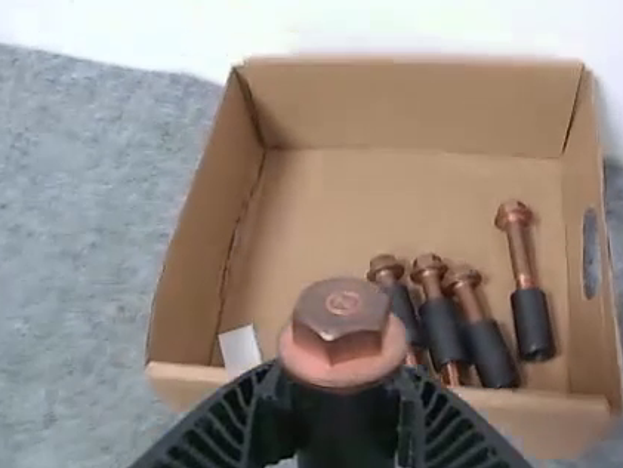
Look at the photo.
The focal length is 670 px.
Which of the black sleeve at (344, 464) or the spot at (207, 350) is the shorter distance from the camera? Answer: the black sleeve at (344, 464)
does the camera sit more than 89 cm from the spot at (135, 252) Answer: no
